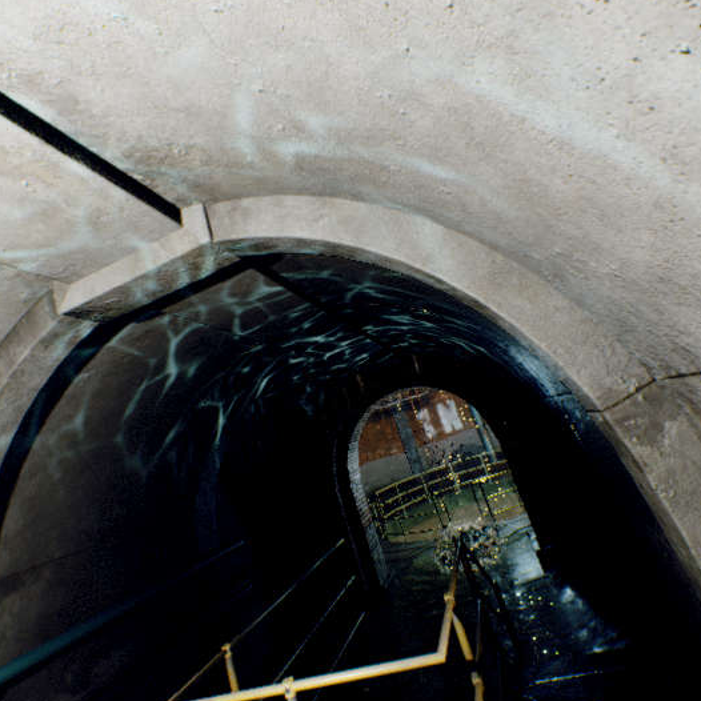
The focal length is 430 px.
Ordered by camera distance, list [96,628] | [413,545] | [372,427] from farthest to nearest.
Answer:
[372,427]
[413,545]
[96,628]

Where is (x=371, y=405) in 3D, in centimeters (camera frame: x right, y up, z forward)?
(45, -119, 925)

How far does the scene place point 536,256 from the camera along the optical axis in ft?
5.28

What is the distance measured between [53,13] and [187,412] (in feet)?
13.6

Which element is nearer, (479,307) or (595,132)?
(595,132)

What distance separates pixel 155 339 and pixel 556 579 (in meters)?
7.48

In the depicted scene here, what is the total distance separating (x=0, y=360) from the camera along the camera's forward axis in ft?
8.70

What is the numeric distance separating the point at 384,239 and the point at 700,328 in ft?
4.13

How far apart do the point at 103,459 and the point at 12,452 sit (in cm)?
87

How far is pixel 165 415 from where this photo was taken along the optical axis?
14.9 feet

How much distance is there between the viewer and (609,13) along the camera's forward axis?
627mm

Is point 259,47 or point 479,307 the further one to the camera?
point 479,307

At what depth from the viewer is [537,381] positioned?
13.5ft

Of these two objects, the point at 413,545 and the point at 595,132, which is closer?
the point at 595,132

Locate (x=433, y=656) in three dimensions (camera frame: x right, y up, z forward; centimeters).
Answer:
(43, -157, 222)

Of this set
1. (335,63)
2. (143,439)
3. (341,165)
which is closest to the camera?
(335,63)

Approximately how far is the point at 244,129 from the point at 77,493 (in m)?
3.62

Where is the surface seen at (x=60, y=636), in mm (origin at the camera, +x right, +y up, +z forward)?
(-2292, -2257, 3387)

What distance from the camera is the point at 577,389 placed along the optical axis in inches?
70.0

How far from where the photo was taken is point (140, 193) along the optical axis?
6.71ft

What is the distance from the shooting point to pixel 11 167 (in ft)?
5.33

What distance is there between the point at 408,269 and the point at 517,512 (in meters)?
19.4

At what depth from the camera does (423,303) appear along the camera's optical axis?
4.05 meters
